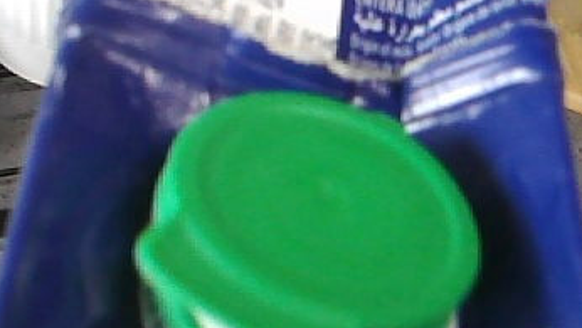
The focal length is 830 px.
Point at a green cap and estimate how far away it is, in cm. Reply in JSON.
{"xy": [306, 249], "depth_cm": 7.0}
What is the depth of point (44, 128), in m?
0.08
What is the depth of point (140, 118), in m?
0.08
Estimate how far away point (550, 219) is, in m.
0.08
